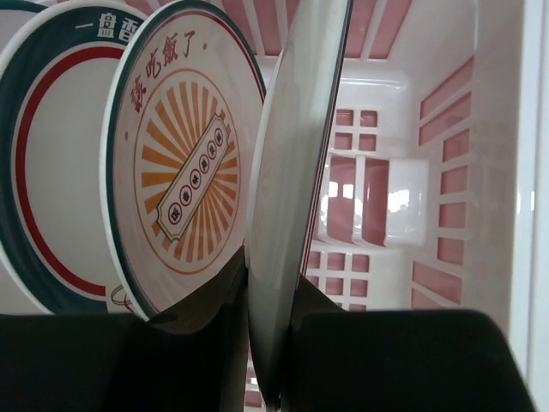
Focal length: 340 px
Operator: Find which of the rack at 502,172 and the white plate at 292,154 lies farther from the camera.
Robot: The rack
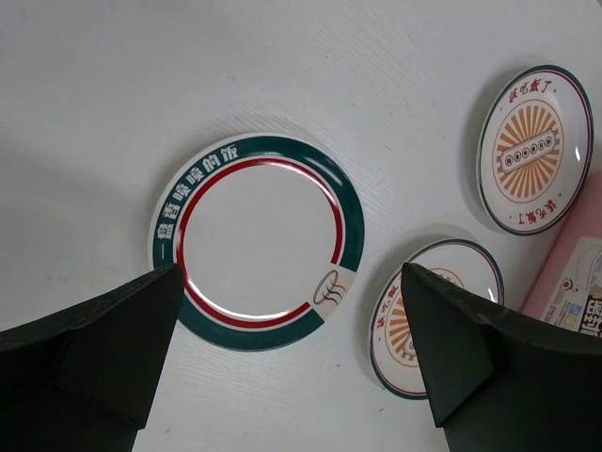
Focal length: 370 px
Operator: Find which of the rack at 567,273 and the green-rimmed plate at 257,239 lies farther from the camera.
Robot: The rack
